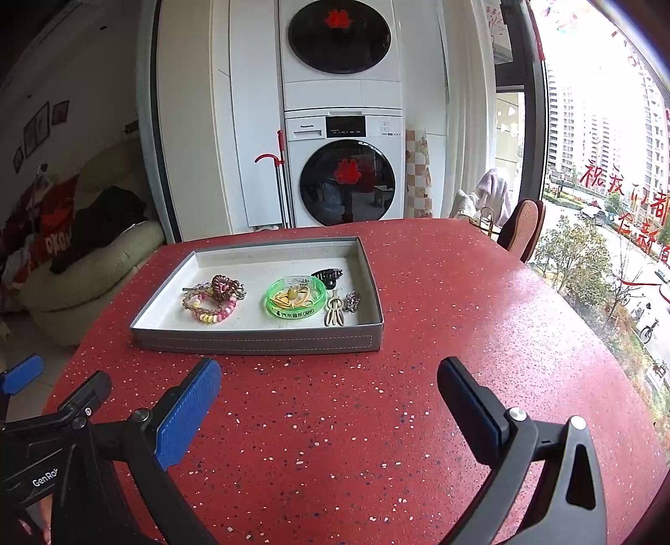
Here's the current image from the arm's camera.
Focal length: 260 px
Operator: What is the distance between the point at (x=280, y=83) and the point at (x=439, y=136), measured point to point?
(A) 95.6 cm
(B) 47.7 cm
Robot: (A) 95.6 cm
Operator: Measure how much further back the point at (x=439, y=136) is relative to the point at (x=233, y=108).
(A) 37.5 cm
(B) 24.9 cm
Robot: (B) 24.9 cm
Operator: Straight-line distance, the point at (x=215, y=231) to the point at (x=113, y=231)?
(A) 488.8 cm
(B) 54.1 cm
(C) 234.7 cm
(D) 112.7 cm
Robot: (B) 54.1 cm
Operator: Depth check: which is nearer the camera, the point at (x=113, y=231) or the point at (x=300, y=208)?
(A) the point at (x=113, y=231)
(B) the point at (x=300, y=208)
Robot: (A) the point at (x=113, y=231)
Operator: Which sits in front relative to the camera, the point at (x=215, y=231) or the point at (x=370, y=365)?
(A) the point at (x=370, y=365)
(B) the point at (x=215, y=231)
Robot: (A) the point at (x=370, y=365)
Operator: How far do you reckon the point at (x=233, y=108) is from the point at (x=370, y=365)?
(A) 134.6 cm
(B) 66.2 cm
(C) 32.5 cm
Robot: (A) 134.6 cm
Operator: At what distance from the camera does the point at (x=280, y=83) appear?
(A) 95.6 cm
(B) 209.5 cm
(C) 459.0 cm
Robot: (A) 95.6 cm
